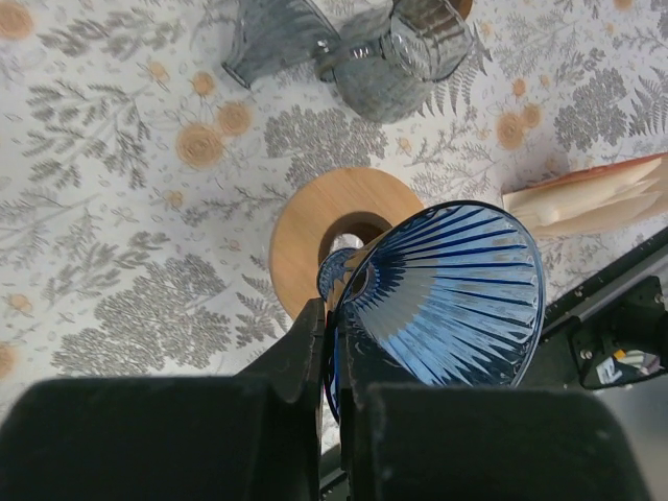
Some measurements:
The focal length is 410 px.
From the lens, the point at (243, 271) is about 387 millimetres away.
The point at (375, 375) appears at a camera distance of 79 millimetres.
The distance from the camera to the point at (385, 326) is 186 millimetres.
